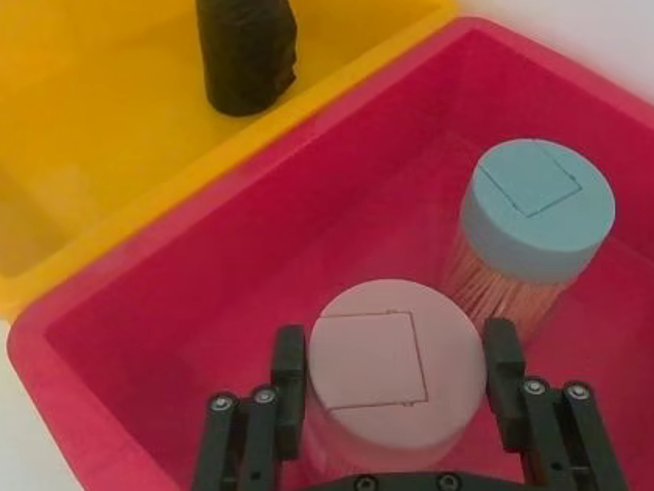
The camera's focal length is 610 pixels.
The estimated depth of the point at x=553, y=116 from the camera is 29.4 cm.
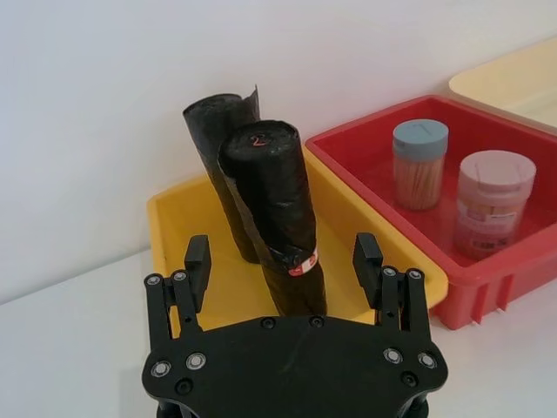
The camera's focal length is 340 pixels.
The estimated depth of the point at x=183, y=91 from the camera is 35.4 cm.
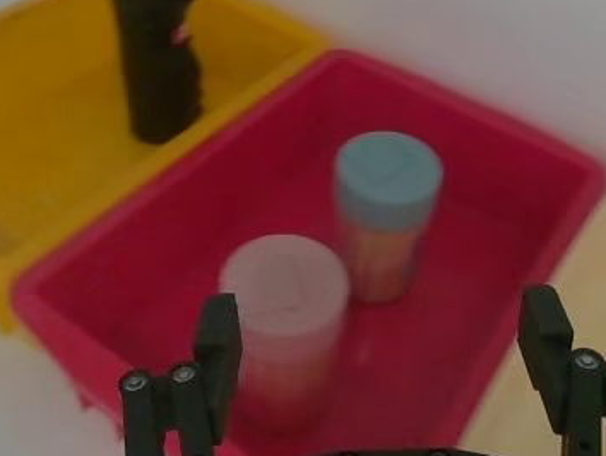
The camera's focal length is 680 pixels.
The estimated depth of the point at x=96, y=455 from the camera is 31.7 cm.
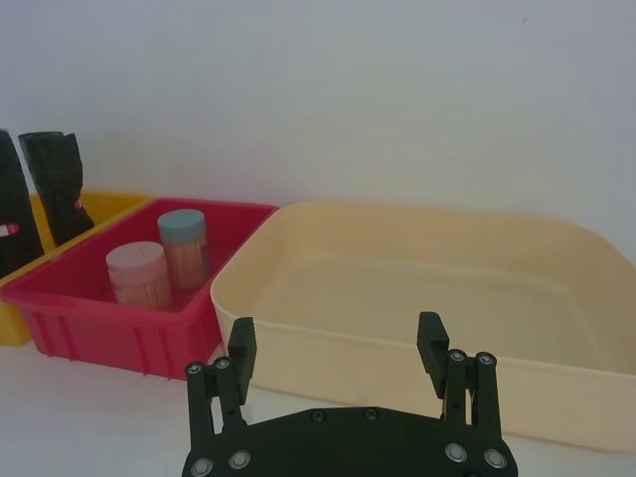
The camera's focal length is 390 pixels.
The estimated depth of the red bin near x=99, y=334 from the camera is 31.7 cm.
